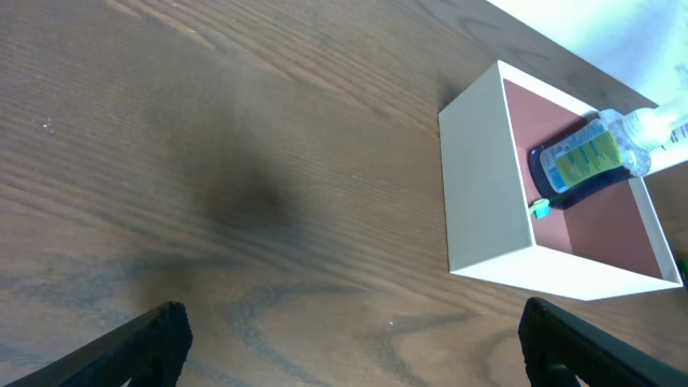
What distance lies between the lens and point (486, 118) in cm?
32.3

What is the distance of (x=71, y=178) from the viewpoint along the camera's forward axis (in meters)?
0.221

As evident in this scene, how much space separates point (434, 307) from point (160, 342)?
257mm

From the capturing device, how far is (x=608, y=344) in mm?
67

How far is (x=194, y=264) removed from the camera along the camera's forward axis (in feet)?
0.764

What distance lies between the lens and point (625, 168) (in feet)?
1.155

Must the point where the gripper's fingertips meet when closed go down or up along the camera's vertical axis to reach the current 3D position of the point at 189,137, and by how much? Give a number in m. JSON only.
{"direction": "up", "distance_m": 0.077}

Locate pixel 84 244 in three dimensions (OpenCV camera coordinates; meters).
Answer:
(-0.160, 0.031, 0.211)

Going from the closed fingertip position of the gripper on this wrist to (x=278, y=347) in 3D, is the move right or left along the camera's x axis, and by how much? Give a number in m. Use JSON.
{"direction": "left", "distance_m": 0.045}

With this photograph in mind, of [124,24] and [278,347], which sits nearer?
[278,347]

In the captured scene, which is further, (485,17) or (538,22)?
(538,22)

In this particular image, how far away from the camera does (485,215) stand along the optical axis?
295mm

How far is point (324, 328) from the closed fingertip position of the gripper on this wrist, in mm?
171

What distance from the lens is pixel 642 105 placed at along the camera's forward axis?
704mm

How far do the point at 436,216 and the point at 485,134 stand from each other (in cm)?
8.9

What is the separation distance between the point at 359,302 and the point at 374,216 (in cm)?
7.7

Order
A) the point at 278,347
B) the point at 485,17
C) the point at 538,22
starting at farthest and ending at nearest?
the point at 538,22 → the point at 485,17 → the point at 278,347

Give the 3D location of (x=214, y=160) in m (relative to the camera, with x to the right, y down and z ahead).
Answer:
(-0.101, -0.025, 0.267)

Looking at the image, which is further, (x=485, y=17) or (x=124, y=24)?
(x=485, y=17)

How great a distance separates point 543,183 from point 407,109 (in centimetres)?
18.9

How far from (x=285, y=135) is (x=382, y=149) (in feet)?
0.323

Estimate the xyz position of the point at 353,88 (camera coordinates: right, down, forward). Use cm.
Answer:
(0.7, -11.0, 36.4)

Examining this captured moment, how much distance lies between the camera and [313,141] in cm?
31.5

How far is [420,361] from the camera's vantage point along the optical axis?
0.275 m

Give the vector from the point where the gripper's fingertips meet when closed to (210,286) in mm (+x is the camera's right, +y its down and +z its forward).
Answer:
(-90, 28, 137)

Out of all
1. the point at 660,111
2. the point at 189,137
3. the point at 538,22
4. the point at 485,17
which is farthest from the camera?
the point at 538,22

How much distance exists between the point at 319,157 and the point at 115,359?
9.98 inches
